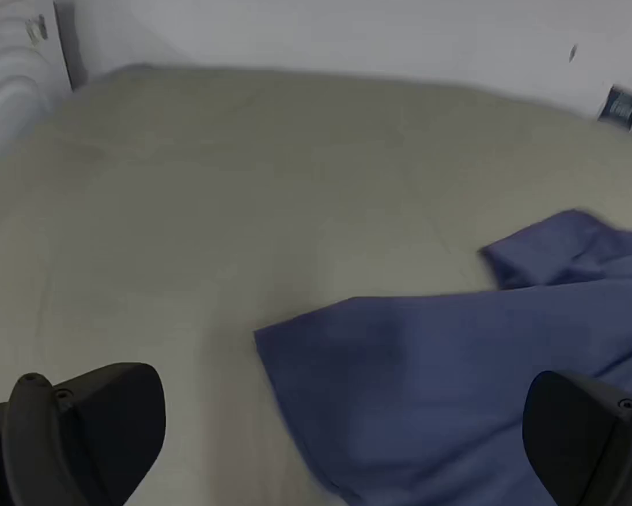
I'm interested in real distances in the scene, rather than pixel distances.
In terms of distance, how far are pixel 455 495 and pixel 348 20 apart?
94.5 centimetres

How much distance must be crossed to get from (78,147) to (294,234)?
40.5cm

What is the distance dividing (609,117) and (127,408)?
4.592 feet

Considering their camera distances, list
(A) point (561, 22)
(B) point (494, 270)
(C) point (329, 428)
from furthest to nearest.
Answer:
(A) point (561, 22) → (B) point (494, 270) → (C) point (329, 428)

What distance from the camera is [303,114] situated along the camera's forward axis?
1.667 ft

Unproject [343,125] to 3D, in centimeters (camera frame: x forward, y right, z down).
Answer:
(48.8, 4.1, -20.1)

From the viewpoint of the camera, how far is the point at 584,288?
0.901 ft

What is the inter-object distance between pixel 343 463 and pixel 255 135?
42.0cm

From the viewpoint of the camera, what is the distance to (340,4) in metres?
0.677

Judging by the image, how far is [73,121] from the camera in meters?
0.480

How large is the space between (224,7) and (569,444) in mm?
1003

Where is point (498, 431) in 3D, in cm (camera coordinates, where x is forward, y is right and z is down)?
(19.8, 13.1, 13.9)

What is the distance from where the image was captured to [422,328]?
0.849 feet

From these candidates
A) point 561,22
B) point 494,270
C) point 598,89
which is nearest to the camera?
point 494,270

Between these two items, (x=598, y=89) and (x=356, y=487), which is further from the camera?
(x=598, y=89)

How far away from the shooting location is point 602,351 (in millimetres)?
230

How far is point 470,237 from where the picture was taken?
13.08 inches

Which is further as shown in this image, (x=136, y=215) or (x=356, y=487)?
(x=136, y=215)

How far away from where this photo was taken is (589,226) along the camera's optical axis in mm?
329

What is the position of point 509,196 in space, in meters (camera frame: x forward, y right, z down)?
(0.386, 0.262, -0.072)

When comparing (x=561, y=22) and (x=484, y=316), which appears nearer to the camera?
(x=484, y=316)

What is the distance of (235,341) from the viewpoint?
0.249m

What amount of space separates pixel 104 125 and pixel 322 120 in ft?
1.258
